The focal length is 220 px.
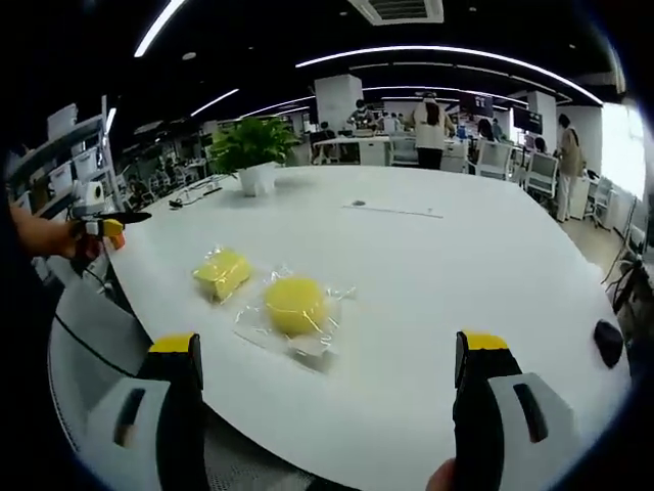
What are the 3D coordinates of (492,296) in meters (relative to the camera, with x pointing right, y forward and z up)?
(0.256, 0.258, -0.086)

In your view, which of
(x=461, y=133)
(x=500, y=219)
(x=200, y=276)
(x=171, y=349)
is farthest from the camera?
(x=461, y=133)

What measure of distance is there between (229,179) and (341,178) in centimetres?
84.6

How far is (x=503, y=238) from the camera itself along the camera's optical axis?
0.382 meters

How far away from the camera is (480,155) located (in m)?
1.837

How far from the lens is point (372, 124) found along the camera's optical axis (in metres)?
4.007

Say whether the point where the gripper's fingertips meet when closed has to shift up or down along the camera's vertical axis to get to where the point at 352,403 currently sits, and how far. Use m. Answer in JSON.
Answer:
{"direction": "down", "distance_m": 0.110}

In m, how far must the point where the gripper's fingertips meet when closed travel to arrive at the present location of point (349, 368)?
0.122

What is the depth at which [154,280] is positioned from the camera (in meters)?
0.388

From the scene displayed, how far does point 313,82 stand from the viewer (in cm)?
470.0

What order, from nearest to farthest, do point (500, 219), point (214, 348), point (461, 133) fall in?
1. point (214, 348)
2. point (500, 219)
3. point (461, 133)

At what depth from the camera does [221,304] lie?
0.319 meters

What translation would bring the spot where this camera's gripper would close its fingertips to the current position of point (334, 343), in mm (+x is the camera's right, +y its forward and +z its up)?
(-4, 117, -71)

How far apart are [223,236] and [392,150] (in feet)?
10.104

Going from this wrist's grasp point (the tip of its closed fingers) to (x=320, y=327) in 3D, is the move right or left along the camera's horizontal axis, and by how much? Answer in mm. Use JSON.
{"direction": "left", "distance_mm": 22}

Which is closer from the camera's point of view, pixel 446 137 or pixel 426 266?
pixel 426 266

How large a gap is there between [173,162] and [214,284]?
19.845 feet

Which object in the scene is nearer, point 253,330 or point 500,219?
point 253,330

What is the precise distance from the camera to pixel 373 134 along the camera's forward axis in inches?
147.65

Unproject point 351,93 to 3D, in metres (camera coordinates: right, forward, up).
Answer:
(0.583, 4.656, 3.857)

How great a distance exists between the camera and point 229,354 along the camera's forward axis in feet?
0.768

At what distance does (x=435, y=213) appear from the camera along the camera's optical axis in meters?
0.526

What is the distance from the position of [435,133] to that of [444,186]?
1.980 metres

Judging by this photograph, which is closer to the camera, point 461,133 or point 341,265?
point 341,265

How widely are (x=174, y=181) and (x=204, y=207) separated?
5.106 metres

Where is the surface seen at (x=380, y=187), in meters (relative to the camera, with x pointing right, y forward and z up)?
(0.188, 0.748, 0.194)

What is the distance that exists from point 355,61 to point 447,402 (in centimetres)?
571.8
